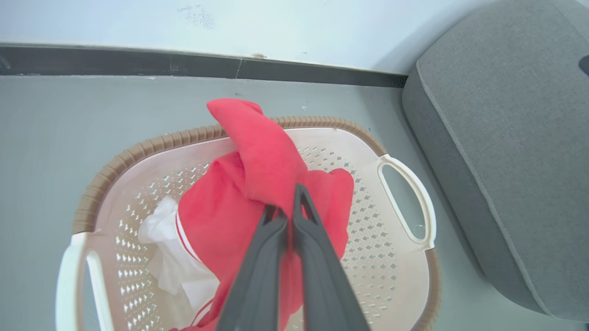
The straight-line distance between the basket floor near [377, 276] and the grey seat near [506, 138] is 30.8 centimeters.
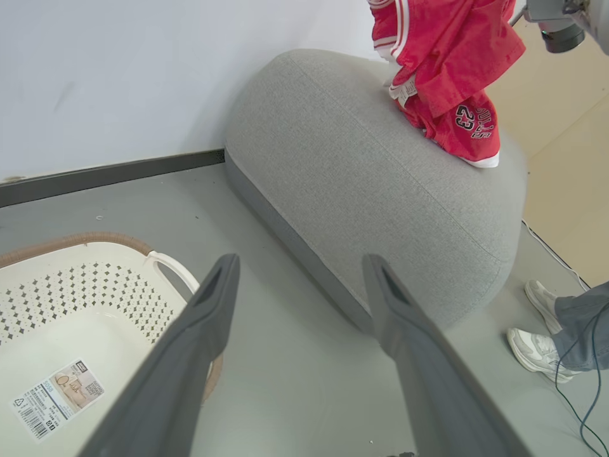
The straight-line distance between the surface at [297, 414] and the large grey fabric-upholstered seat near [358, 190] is 36.0 centimeters.
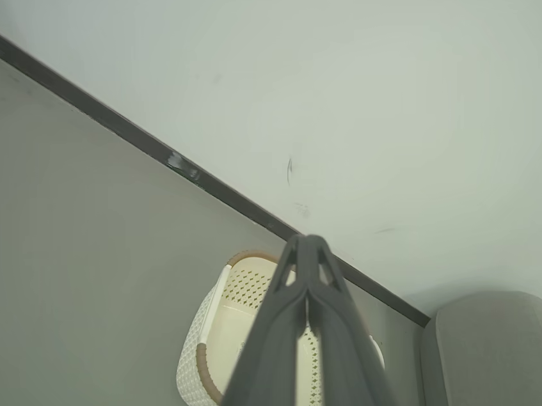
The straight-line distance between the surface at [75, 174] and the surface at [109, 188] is 5.4 centimeters.
